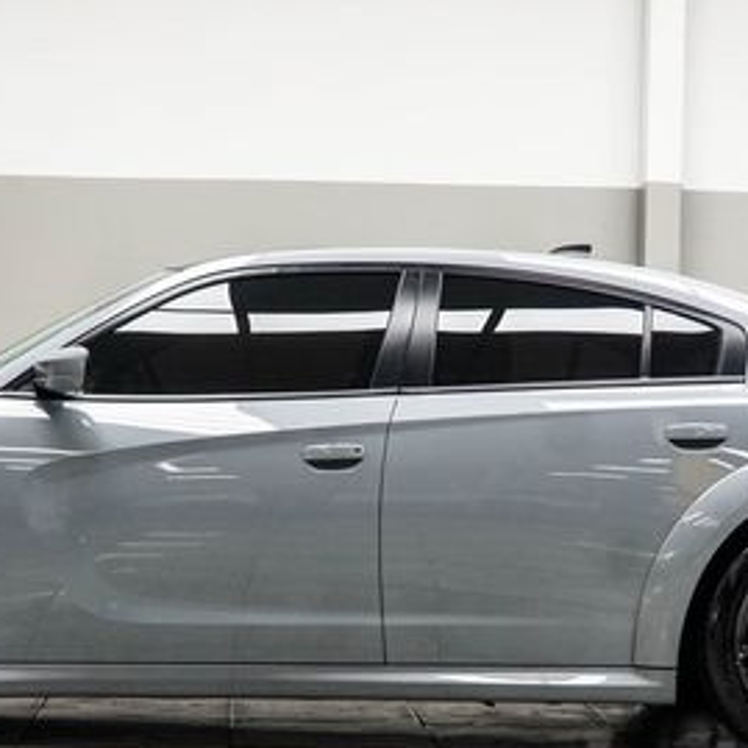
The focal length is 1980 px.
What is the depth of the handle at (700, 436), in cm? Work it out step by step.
Edges: (664, 436), (728, 436)
True span ≈ 18.1 cm
Span in the image = 728 - 664 = 64 px
Depth = focal length × true span / span in the image = 1980 × 18.1 / 64 = 560.0 cm
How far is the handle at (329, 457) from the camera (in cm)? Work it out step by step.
Edges: (301, 457), (366, 455)
True span ≈ 18.0 cm
Span in the image = √((366 - 301)² + (457 - 455)²) = 65 px
Depth = focal length × true span / span in the image = 1980 × 18.0 / 65 = 548.3 cm
